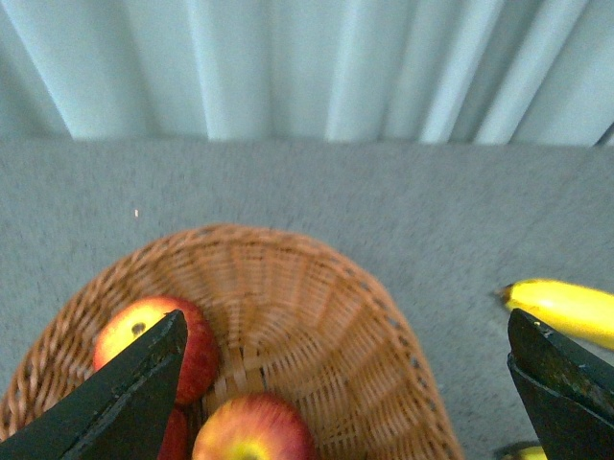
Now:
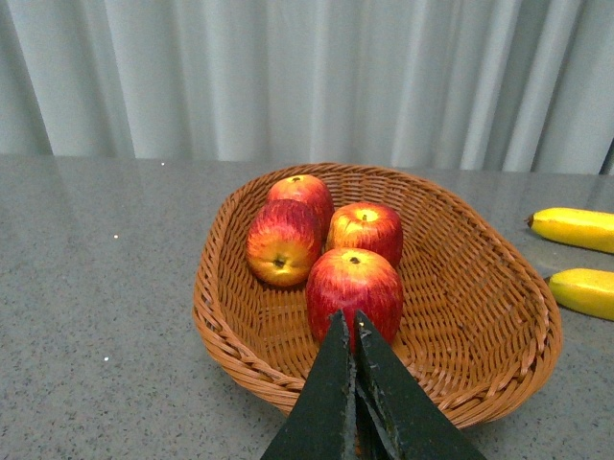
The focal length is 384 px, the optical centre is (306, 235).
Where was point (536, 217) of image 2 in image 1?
[515, 295]
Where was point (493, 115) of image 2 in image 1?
[474, 71]
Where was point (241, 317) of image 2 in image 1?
out of view
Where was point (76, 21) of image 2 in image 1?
out of view
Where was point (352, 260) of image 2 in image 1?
out of view
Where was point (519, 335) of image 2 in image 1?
out of view
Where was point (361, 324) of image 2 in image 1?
on the gripper
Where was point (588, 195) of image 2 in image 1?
[579, 196]
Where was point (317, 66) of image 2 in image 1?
out of view
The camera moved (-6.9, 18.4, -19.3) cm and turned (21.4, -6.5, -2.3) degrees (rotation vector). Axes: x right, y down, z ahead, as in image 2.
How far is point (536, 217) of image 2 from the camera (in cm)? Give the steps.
Match in image 1: (515, 295)
Lens distortion: small
Corrected for the turn = (515, 295) rotated by (-21.4, 6.5, 2.3) degrees = (609, 484)
Parallax in y = 484 - 217 = 267 px
Pixels from centre = 484 - 235 = 249 px
Depth = (focal length * move down - pixels from centre * move ahead) / parallax = (384 * 18.4 - 249 * (-19.3)) / 267 = (7065.6 - (-4805.7)) / 267 = 11871.3 / 267 = 44.5 cm
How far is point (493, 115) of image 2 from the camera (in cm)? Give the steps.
Match in image 1: (474, 71)
Lens distortion: small
Corrected for the turn = (474, 71) rotated by (-21.4, 6.5, 2.3) degrees = (516, 226)
Parallax in y = 226 - 115 = 111 px
Pixels from centre = 226 - 235 = -9 px
Depth = (focal length * move down - pixels from centre * move ahead) / parallax = (384 * 18.4 - (-9) * (-19.3)) / 111 = (7065.6 - 173.7) / 111 = 6891.9 / 111 = 62.1 cm
